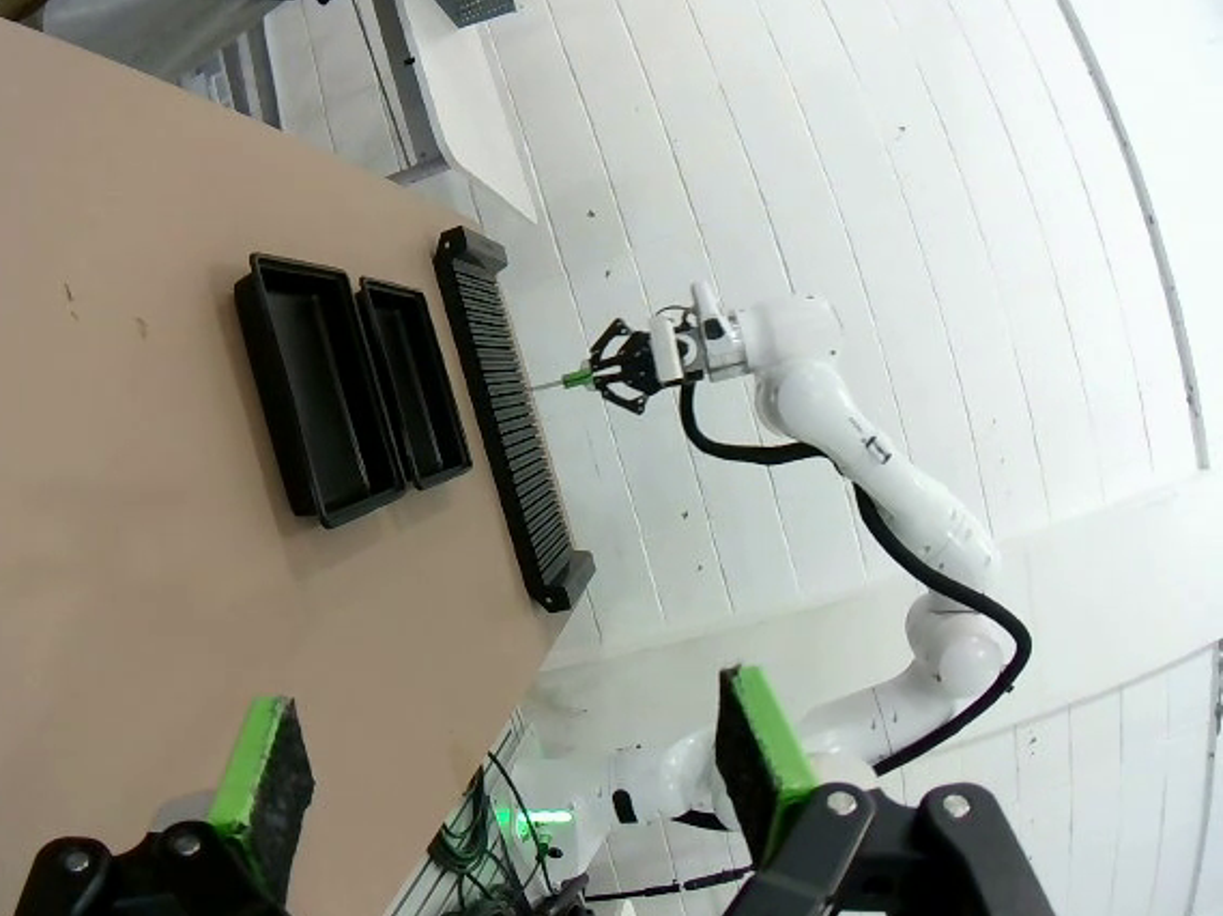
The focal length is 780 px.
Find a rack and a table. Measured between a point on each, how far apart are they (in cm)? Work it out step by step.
Rack: pixel (510, 437), depth ≈ 94.8 cm
Table: pixel (63, 469), depth ≈ 32.1 cm
Offset across the image ≈ 19.6 cm
Depth offset = 94.8 - 32.1 = 62.7 cm
Total distance = √(offset across the image² + depth offset²) = √(19.6² + 62.7²) = 65.7 cm
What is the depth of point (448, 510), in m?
0.757
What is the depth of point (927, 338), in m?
1.867
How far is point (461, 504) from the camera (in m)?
0.793
